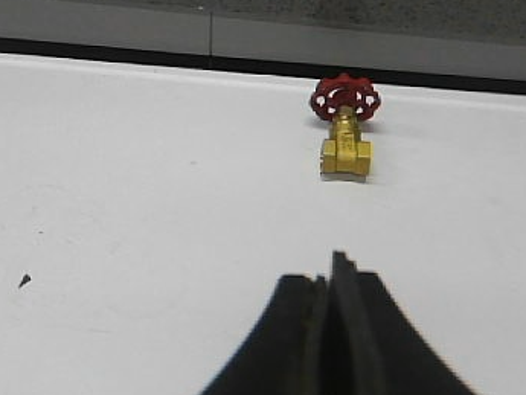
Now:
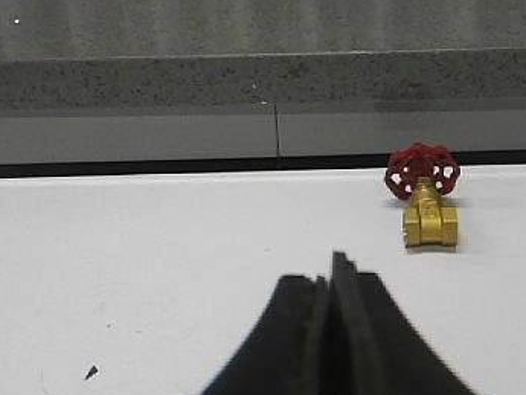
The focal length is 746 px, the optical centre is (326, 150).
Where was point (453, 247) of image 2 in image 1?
[364, 178]
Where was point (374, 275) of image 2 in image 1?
on the gripper
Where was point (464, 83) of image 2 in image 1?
[396, 12]
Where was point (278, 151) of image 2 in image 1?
[209, 50]
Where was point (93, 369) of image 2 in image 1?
[26, 277]
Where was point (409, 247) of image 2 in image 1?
[324, 174]
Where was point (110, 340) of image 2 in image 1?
[42, 248]
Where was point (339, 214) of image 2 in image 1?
[264, 128]
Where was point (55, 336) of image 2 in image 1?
out of view
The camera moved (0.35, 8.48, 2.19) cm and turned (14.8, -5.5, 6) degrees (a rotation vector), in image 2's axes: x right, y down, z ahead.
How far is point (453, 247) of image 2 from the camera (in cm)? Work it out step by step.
Same point in image 1: (364, 178)
Lens distortion: small
Corrected for the turn = (364, 178) rotated by (-14.8, 5.5, -6) degrees = (453, 370)
Shift in y = 370 − 247 = 123 px
Pixels from centre = 370 − 150 = 220 px
Depth = (focal length × move down − pixels from centre × move ahead) / shift = (746 × 8.48 − 220 × 2.19) / 123 = (6326.08 − 481.8) / 123 = 5844.28 / 123 = 47.5 cm
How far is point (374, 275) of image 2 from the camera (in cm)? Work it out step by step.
Same point in image 1: it moves with the camera, so can't triangulate
Depth by eye ≈ 12.2 cm
